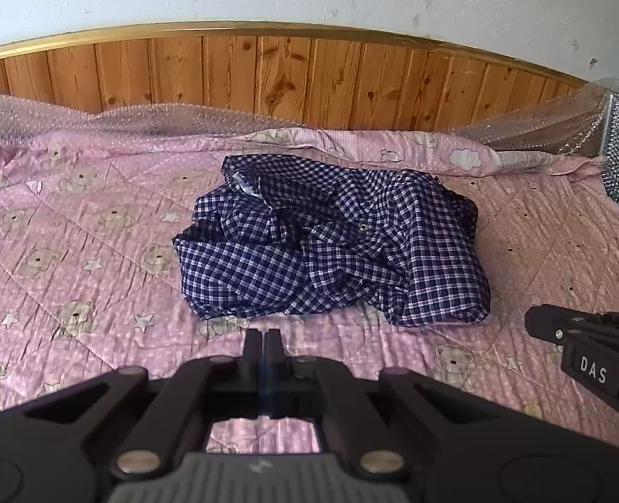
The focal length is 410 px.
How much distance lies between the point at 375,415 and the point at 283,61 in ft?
2.179

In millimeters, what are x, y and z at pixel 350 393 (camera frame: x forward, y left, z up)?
(86, -9, -31)

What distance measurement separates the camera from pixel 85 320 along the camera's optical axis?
41.0 centimetres

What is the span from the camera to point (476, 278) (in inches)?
17.15

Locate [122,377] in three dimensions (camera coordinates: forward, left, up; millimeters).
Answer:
(85, 43, -30)

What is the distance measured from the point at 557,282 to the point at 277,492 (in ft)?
2.114

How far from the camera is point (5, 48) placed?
492 mm

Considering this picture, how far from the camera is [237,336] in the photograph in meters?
0.427

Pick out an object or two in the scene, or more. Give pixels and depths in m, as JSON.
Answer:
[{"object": "pink bear-print quilt", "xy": [38, 269], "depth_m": 0.448}, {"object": "wooden headboard", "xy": [287, 75], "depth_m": 0.658}]

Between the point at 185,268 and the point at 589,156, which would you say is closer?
the point at 185,268

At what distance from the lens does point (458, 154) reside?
741mm

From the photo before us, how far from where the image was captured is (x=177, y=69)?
60.5 centimetres

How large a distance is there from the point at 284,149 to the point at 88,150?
338mm

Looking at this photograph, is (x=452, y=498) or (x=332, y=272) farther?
(x=332, y=272)

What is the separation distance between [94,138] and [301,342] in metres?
0.471

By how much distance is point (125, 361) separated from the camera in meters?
0.383

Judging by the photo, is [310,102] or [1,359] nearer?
[1,359]

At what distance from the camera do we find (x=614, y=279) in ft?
1.933
